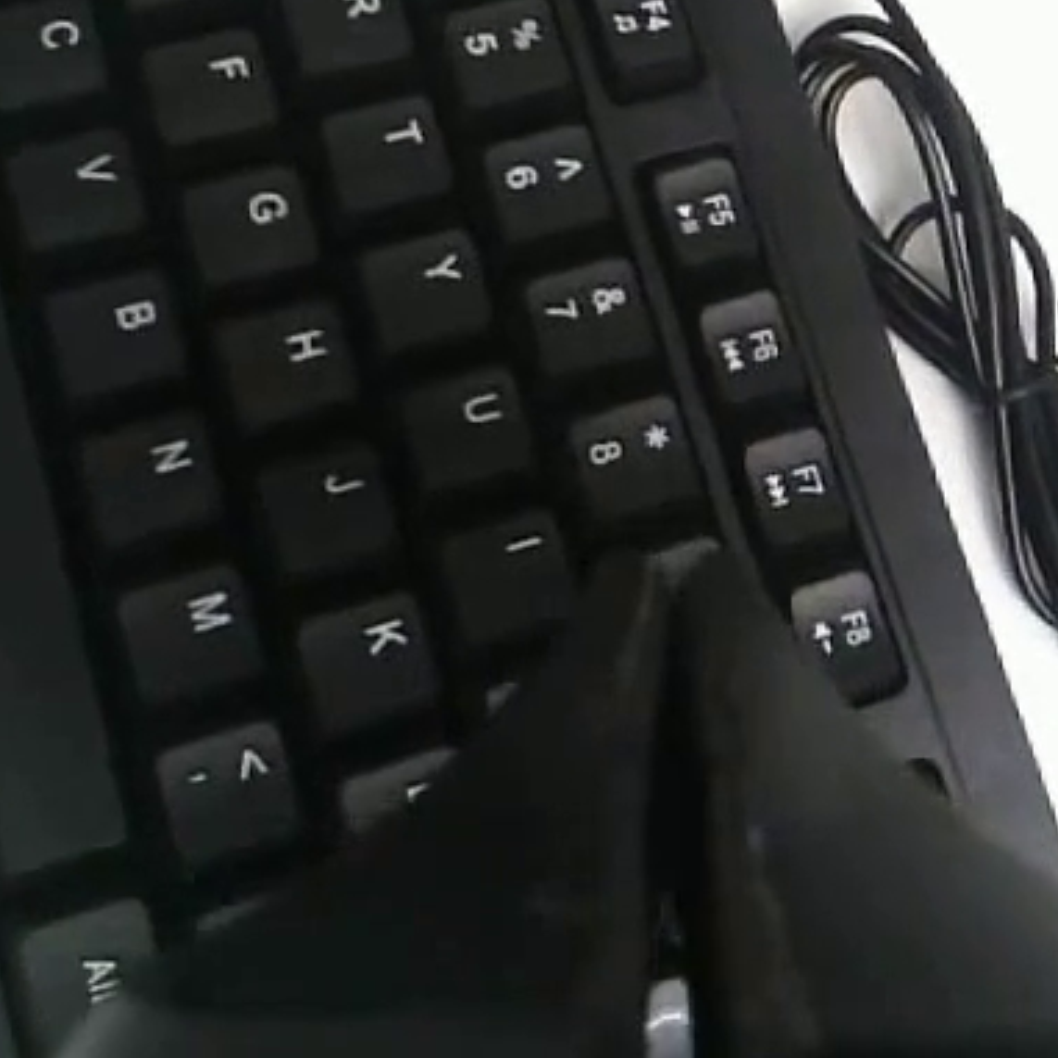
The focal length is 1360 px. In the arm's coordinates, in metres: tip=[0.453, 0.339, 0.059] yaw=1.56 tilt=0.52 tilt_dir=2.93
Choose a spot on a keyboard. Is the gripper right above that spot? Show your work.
Keyboard: pixel (267, 206)
Where the gripper would land: (614, 681)
Error right in the image ~ -0.046 m
Error up in the image ~ 0.058 m
Image right, in the arm's axes = (cos(yaw), sin(yaw)) = (cos(1.56), sin(1.56)) = (0.011, 1.000)
Image up, in the arm's axes = (-sin(yaw), cos(yaw)) = (-1.000, 0.011)
Move = error right * image right + error up * image up = -0.046 * (0.011, 1.000) + 0.058 * (-1.000, 0.011) = (-0.059, -0.045) m
Goal = tip + move = (0.453, 0.339) + (-0.059, -0.045) = (0.394, 0.294) m
Length of the move = sqrt((-0.059)**2 + (-0.045)**2) = 0.074 m
Lined up (within 0.02 m)? 0.074 >= 0.02, so no
